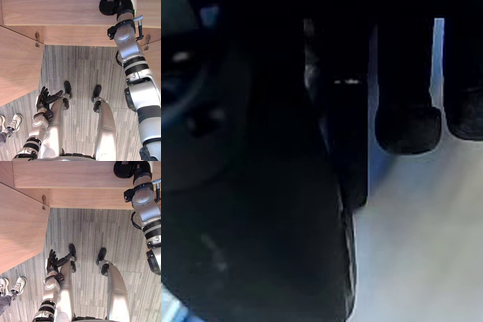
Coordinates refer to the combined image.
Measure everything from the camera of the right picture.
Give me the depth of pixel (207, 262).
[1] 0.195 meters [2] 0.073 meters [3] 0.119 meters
2
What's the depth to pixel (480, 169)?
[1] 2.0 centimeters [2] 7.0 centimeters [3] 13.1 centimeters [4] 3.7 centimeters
3
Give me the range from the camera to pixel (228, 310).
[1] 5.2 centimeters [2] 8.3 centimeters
2
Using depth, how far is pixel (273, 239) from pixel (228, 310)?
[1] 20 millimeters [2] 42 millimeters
1
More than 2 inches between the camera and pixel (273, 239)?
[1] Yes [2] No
1
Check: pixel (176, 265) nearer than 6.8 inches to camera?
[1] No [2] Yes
2
